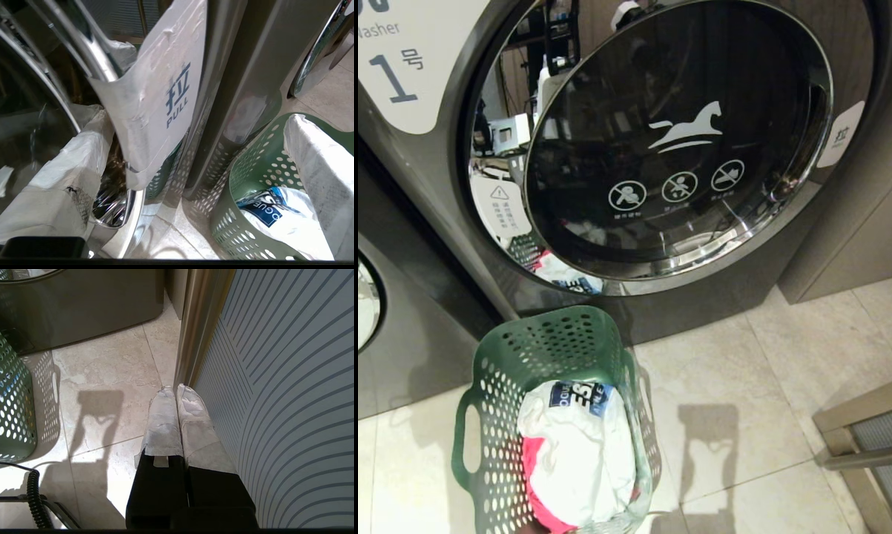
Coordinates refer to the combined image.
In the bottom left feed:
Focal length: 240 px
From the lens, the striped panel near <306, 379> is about 8.3 inches away.
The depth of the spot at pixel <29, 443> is 24.1 inches.
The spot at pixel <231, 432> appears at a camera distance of 16.1 inches.
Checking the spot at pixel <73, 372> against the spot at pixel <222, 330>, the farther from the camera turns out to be the spot at pixel <73, 372>.
